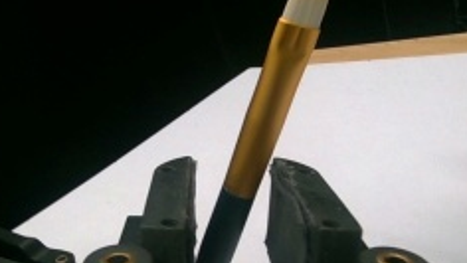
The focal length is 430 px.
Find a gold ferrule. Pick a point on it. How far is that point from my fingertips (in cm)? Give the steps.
Where the fingertips would meet: pixel (232, 211), depth ≈ 11.2 cm
Gold ferrule: pixel (293, 38), depth ≈ 7.6 cm
Forward = object depth - fingertip depth = 7.6 - 11.2 = -3.6 cm
Right of the fingertips ≈ 0.8 cm
Down from the fingertips ≈ -3.3 cm
Straight-line distance = √(forward² + right² + down²) = √((-3.6)² + 0.8² + (-3.3)²) = 4.9 cm
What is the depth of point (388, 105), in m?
0.368
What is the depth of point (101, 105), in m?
1.178
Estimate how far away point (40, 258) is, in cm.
17.0
